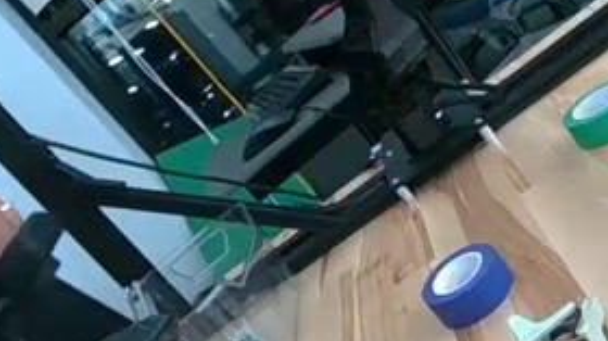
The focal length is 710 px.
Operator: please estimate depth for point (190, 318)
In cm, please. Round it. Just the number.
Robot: 76
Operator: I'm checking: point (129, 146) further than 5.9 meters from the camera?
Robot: no
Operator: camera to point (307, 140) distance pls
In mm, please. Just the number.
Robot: 1205
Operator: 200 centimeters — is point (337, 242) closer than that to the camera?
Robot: yes
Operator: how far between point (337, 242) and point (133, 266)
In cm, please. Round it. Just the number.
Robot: 23
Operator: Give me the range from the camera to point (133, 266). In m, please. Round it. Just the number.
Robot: 0.81
